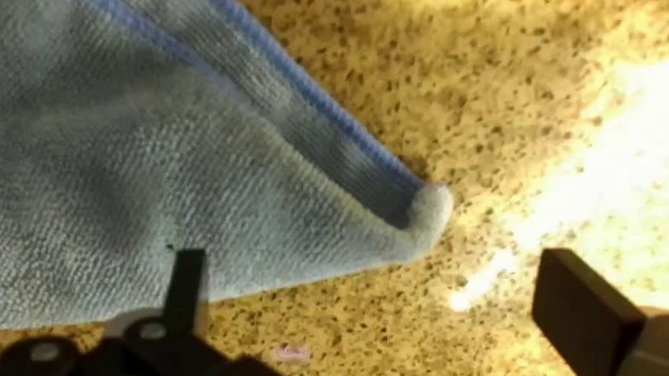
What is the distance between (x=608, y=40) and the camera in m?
0.197

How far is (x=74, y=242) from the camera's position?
6.69 inches

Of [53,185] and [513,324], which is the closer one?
[53,185]

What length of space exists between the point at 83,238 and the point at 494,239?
13.9cm

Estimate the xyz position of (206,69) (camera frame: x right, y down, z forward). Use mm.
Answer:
(-36, -33, 169)

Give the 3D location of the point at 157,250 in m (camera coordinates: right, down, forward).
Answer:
(-0.051, 0.018, 0.168)

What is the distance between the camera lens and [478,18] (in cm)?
18.7

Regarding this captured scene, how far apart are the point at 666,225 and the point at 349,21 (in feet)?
0.451

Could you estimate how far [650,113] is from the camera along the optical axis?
0.690 ft

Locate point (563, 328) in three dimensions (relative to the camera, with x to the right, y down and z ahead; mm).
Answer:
(55, 34, 153)

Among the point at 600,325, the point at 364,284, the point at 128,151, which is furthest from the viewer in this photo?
the point at 364,284

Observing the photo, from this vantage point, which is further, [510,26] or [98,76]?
[510,26]

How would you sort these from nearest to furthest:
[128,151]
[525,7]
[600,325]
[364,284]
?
[600,325] < [128,151] < [525,7] < [364,284]

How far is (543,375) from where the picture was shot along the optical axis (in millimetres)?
254

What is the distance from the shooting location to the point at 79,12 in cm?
15.6

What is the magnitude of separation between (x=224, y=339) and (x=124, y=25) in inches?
4.69

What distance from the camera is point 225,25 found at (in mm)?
169

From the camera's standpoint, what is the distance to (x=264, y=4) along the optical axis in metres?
0.175

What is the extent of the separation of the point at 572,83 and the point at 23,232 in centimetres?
17.4

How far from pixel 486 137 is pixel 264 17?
81 mm

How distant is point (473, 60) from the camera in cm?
19.3

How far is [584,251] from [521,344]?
4.4cm

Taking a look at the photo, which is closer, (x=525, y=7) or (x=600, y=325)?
(x=600, y=325)
